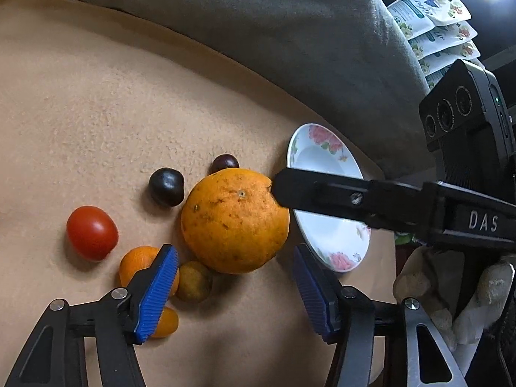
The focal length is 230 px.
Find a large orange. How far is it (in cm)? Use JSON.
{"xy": [235, 226], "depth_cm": 12.7}
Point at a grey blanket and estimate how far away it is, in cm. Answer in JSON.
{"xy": [300, 14], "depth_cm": 15.7}
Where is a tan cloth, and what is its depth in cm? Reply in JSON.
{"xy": [68, 101], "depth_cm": 13.0}
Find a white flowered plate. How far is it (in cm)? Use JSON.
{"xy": [339, 241], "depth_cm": 25.4}
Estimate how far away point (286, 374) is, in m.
0.166
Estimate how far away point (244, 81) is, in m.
0.240
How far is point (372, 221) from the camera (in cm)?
7.9
